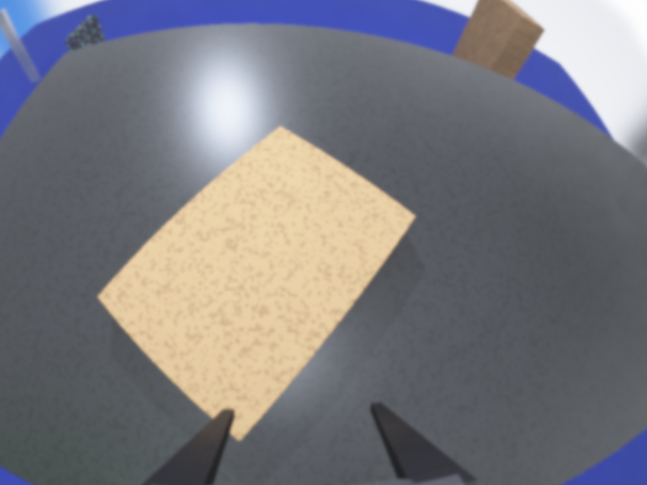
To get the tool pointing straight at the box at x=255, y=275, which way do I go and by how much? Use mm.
left: 34, up: 54
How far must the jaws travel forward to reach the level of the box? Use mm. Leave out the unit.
100
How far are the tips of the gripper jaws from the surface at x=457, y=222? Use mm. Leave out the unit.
263
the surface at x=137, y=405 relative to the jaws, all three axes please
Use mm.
left: 135, down: 53, forward: 74
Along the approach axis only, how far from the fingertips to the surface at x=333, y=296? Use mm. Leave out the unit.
97
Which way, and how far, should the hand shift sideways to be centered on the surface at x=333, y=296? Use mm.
right: 25
